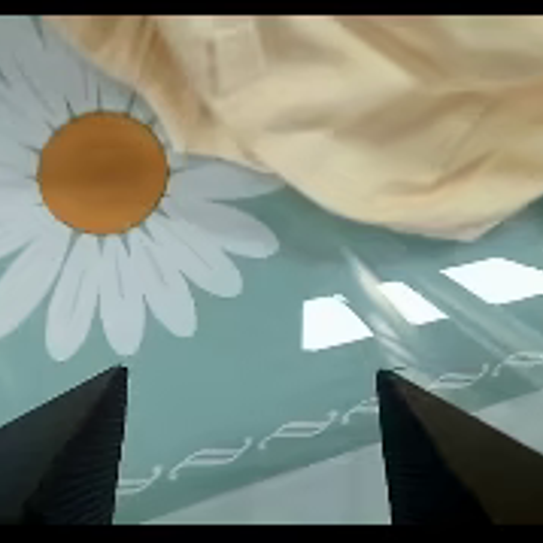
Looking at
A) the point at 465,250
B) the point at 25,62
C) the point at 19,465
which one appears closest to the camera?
the point at 19,465

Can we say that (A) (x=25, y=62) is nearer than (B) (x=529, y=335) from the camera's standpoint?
Yes

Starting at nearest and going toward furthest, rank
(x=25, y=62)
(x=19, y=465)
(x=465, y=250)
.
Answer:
(x=19, y=465)
(x=25, y=62)
(x=465, y=250)

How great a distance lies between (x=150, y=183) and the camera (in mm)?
222

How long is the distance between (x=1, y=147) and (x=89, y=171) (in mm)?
25

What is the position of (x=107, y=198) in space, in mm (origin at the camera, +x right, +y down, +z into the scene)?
(-49, -22, 218)

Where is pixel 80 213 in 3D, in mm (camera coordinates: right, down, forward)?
(-57, -17, 217)

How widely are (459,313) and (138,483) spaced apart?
140 mm

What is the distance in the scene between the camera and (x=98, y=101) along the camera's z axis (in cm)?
21.1

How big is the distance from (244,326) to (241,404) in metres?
0.033

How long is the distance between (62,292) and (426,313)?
13.8 cm

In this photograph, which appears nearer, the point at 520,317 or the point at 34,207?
the point at 34,207

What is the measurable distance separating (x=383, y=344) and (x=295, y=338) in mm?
39

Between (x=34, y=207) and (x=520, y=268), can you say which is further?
(x=520, y=268)

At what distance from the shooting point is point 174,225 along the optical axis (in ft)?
0.756

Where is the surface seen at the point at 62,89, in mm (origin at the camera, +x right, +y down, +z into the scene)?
(-60, -52, 207)

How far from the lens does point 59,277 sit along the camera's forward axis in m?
0.222

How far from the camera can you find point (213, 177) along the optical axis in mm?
231

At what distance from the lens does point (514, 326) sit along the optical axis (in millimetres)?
304

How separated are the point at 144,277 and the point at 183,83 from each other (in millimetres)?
62

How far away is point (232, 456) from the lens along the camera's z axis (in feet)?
0.904

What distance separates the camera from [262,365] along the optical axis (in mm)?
264

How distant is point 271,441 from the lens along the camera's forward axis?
280 millimetres
